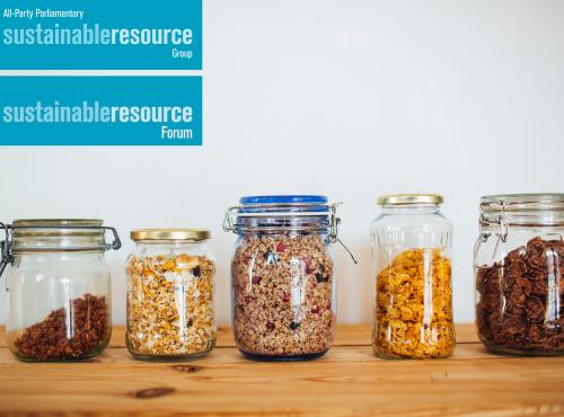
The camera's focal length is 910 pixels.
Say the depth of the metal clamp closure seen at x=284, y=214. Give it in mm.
About 960mm
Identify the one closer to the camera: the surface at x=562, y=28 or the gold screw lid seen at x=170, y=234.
The gold screw lid seen at x=170, y=234
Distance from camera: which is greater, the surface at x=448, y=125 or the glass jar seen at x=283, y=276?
The surface at x=448, y=125
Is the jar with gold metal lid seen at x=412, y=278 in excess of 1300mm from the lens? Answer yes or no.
No
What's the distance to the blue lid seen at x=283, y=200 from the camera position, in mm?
About 957mm
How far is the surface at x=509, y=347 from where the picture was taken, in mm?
About 968mm
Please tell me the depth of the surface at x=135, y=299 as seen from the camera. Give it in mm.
About 954mm
